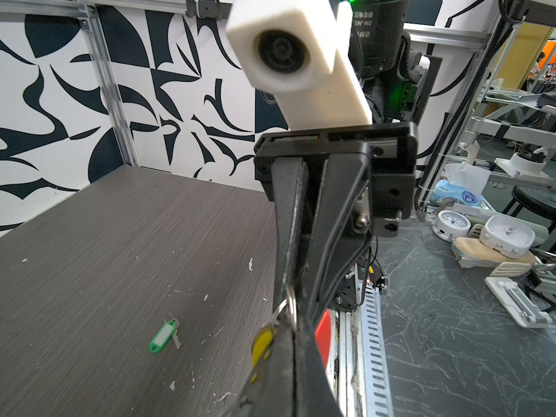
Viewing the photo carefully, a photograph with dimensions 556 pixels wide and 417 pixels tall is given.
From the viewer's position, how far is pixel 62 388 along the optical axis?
0.357 metres

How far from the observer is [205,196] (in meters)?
0.728

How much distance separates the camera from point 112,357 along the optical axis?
38.6 centimetres

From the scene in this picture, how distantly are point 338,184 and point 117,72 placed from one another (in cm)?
90.3

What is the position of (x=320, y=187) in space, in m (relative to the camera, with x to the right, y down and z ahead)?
(0.022, -0.010, 0.117)

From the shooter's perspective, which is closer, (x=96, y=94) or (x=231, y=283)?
(x=231, y=283)

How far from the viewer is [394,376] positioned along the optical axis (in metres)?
0.372

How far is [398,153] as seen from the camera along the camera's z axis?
0.126 meters

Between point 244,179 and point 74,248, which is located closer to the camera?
point 74,248

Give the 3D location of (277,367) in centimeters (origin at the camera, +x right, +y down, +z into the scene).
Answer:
(0.0, 4.4, 7.1)

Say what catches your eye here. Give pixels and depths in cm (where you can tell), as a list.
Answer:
- green tag (163, 335): 40.9 cm
- keyring (281, 307)
- yellow tag (262, 343)
- red tag (323, 335)
- table (95, 253): 54.3 cm

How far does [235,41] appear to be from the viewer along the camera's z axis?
0.086 m

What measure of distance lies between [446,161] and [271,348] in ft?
2.434

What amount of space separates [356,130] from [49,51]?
2.781 feet

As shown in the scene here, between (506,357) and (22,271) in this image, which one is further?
(22,271)

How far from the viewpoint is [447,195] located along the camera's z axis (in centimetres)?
71.2

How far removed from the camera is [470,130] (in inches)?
22.22

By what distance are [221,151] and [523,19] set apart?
0.763m
